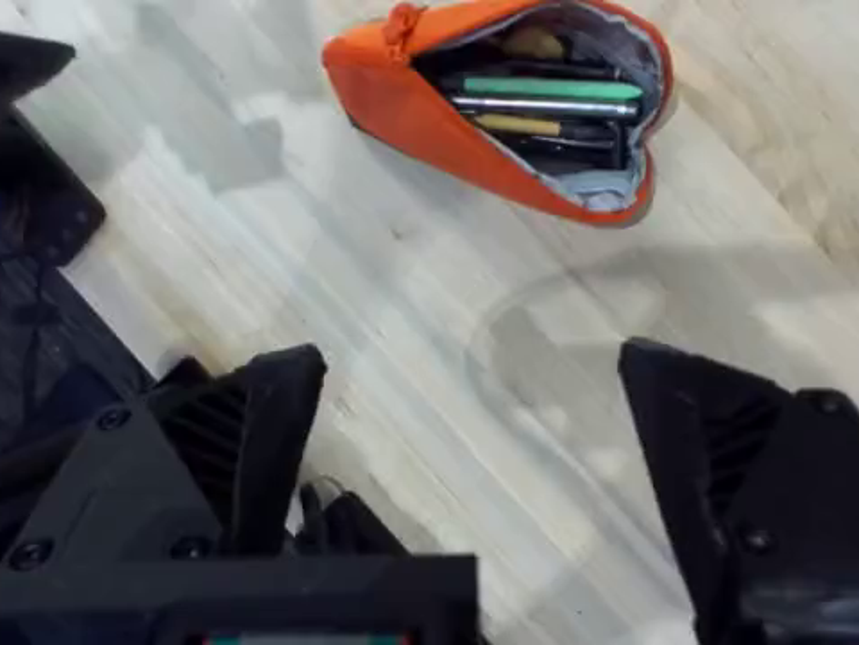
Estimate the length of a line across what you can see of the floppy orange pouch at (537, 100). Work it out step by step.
Actual span ~ 21.5 cm
Opposite edges: (324, 61), (655, 122)
Apparent span = sqrt((655 - 324)**2 + (122 - 61)**2) = 337 px
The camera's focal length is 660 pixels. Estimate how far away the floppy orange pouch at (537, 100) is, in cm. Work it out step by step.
Depth = focal length * actual span / apparent span = 660 * 21.5 / 337 = 42.1 cm
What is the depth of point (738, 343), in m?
0.456
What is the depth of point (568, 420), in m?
0.486
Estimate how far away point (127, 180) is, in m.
0.528
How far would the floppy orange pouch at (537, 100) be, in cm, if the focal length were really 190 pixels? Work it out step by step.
Depth = focal length * actual span / apparent span = 190 * 21.5 / 337 = 12.1 cm
